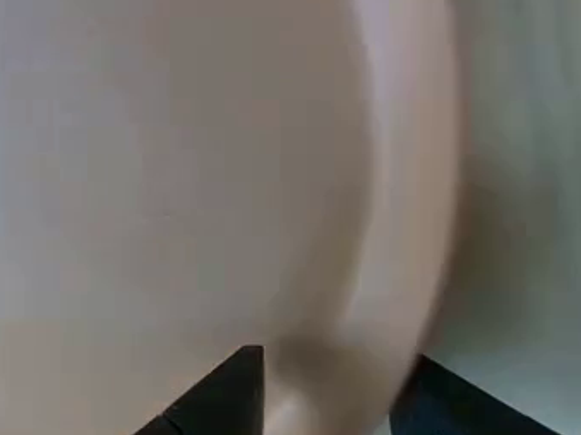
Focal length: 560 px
**Question:** How far in the gripper's pointing direction does the tan plate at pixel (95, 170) lie beyond the fingertips?
**Answer:** around 1 cm

**Question:** Sideways, where's the tan plate compared to the fingertips?
**Answer:** left by 5 cm

**Question:** To center the gripper's aim on the tan plate, which vertical direction in the camera picture?
**Answer:** up

